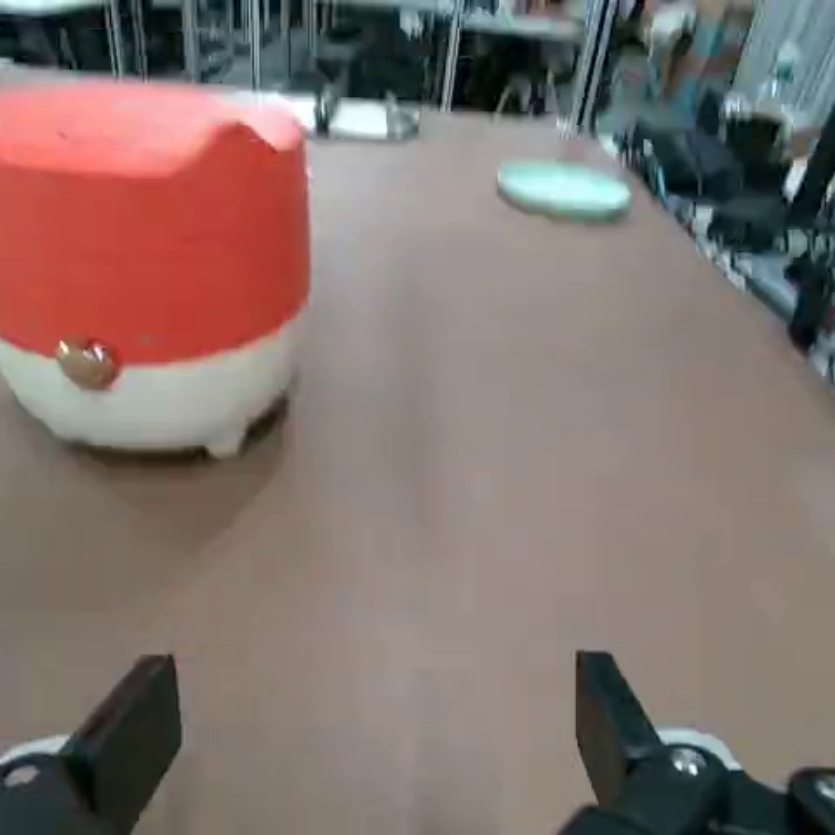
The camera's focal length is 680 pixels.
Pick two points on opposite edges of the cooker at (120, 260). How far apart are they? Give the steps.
Physical size ≈ 20.0 cm
Edges: (120, 82), (120, 449)
Apparent size = 449 - 82 = 367 px
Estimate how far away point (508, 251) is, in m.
0.71
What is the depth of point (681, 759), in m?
0.10
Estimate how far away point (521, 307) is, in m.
0.60
